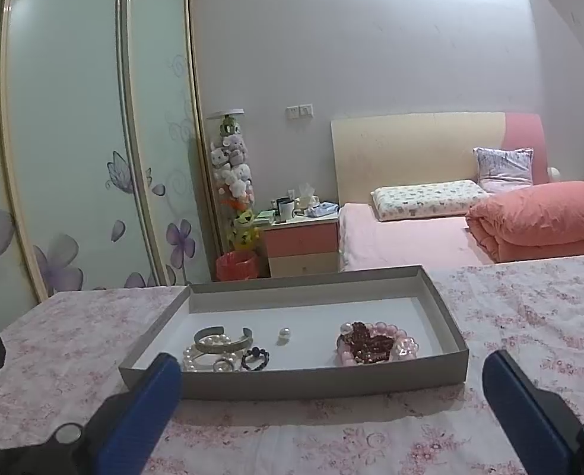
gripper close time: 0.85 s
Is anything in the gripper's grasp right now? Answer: No, nothing between the fingers.
Does the camera see the shallow grey tray at 323,380 from a shorter distance than the silver cuff at 224,339? True or false? Answer: True.
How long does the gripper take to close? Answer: The gripper takes 0.85 s to close.
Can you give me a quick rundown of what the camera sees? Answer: It's a bedroom, with an open grey-rimmed tray of bracelets and small beaded items on a pink and white patterned surface up front. Behind it are a bed with pink bedding, a small bedside cabinet and a tall stack of plush toys. Wardrobe doors with purple flowers and a butterfly are on the left.
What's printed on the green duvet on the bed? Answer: The duvet is pink, not green.
Depth check: is the point at 259,227 in front of the point at 70,271 from the camera's point of view? True or false? Answer: False.
The point at 212,446 or the point at 81,236, farther from camera? Tell me briefly. Answer: The farther one is the point at 81,236.
Work out how far the point at 328,120 is from the camera's viewpoint. Roughly is fine. Tell me briefly. Answer: Roughly 2.3 m.
